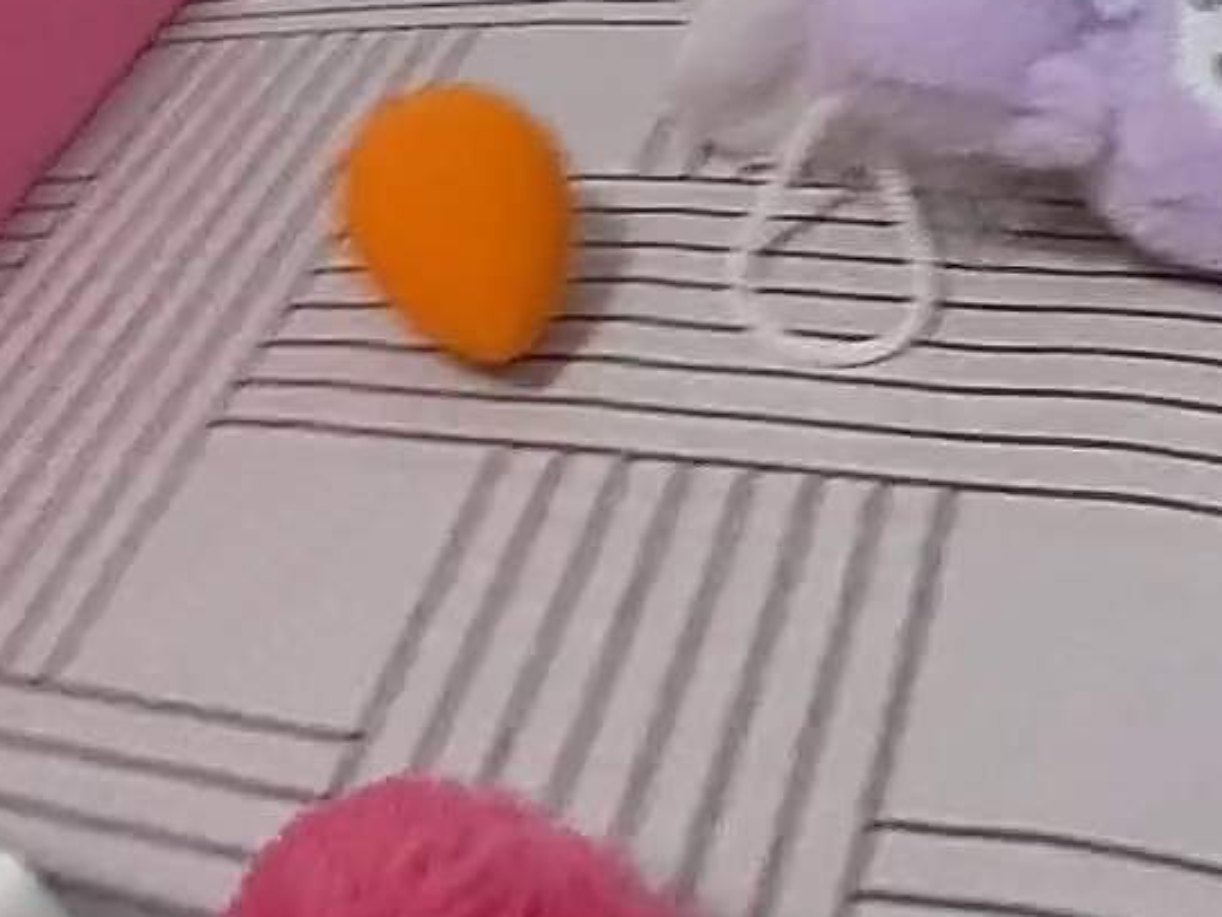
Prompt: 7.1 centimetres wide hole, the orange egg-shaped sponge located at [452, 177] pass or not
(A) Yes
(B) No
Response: A

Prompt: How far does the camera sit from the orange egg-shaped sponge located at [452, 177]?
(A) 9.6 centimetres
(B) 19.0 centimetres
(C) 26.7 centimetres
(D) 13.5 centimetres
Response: C

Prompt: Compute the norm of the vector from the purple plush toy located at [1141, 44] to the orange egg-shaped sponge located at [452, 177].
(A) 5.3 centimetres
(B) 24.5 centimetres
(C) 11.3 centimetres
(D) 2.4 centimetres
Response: C

